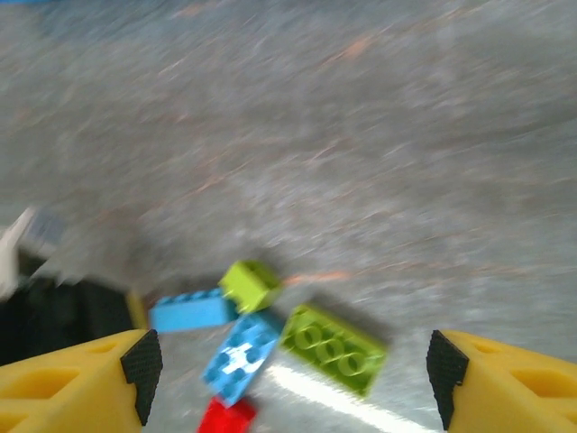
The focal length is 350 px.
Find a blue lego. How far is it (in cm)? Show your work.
Position in the image: (239, 358)
Edges: (216, 393), (270, 312)
Size in pixels = √((270 − 216)² + (393 − 312)²) = 97 px
Real size ≈ 6.8 cm
Distance from the camera = focal length × real size ÷ size in pixels = 350 × 6.8 ÷ 97 = 24.5 cm
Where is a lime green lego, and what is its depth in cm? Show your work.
Position in the image: (339, 351)
Edges: (287, 321), (377, 373)
Size in pixels = √((377 − 287)² + (373 − 321)²) = 104 px
Real size ≈ 6.5 cm
Distance from the camera = focal length × real size ÷ size in pixels = 350 × 6.5 ÷ 104 = 21.9 cm
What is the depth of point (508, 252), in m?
0.21
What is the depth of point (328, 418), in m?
0.24
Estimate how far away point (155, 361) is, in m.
0.09
